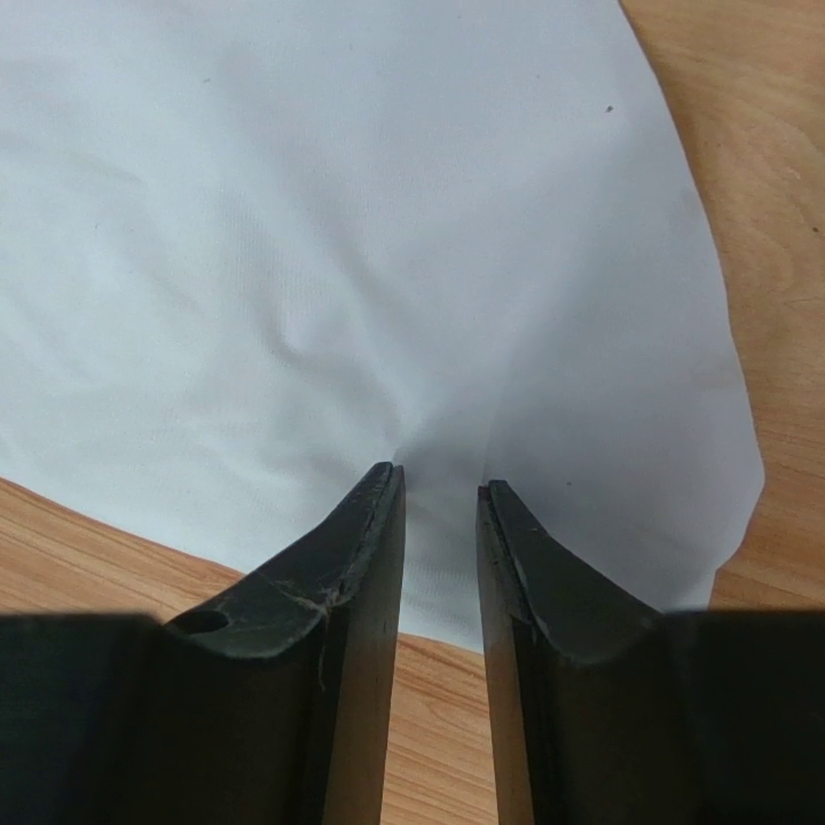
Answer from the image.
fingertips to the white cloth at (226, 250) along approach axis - 3.6cm
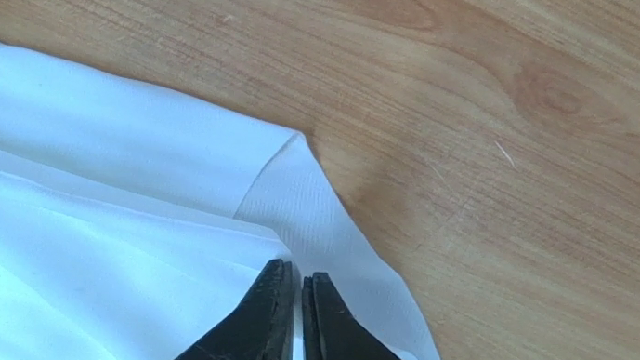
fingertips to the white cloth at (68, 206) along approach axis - 2.2cm
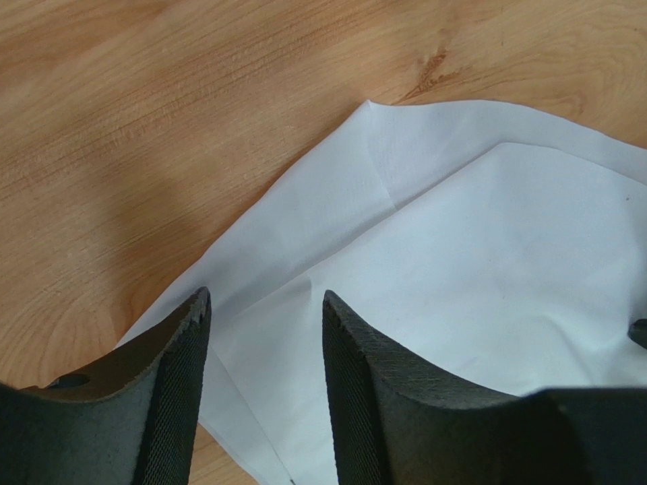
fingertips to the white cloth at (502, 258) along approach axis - 3.2cm
